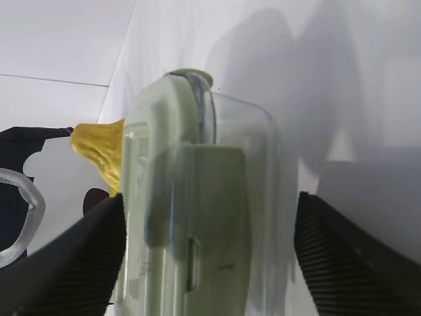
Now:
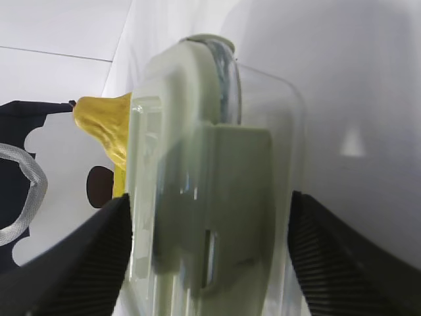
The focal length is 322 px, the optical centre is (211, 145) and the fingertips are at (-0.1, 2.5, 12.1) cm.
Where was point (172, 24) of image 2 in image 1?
[163, 55]
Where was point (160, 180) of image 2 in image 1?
[149, 197]
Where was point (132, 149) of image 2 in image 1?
[125, 172]
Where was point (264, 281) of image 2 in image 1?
[244, 285]
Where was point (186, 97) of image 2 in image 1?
[169, 122]
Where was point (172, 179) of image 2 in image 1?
[158, 193]
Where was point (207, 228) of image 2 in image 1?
[190, 236]
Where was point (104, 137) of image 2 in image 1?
[100, 161]
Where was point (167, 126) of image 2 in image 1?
[153, 148]
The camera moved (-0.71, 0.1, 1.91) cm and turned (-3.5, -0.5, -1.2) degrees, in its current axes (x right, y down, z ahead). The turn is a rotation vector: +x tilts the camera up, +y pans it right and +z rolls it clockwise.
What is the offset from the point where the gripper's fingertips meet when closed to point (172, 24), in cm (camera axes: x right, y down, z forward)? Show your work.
Same point in image 1: (163, 55)
Lens distortion: small
With the camera's turn undone = (163, 55) rotated by (3.5, 0.5, 1.2) degrees = (167, 33)
Parallax in y = 33 - 24 = 9 px, too small to triangulate
Estimated depth ~ 33.2 cm
Right of the camera = (x - centre x) * depth / focal length = (172 - 211) * 33.2 / 322 = -4.0 cm
Down from the camera = (y - centre y) * depth / focal length = (24 - 145) * 33.2 / 322 = -12.5 cm
Offset = (right, down, depth) - fingertips = (-4.0, -12.5, 33.2) - (-0.1, 2.5, 12.1) = (-3.9, -15.0, 21.1) cm
Would closing now pinch that exact spot? no
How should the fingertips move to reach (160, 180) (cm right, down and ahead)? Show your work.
Same point in image 1: (149, 197)
Lens distortion: small
With the camera's turn undone = (149, 197) rotated by (3.5, 0.5, 1.2) degrees = (152, 176)
Parallax in x = 152 - 160 = -8 px, too small to triangulate
Estimated depth ~ 11.3 cm
Right of the camera = (x - centre x) * depth / focal length = (160 - 211) * 11.3 / 322 = -1.8 cm
Down from the camera = (y - centre y) * depth / focal length = (180 - 145) * 11.3 / 322 = 1.2 cm
Offset = (right, down, depth) - fingertips = (-1.8, 1.2, 11.3) - (-0.1, 2.5, 12.1) = (-1.7, -1.3, -0.8) cm
Would closing now pinch that exact spot? maybe
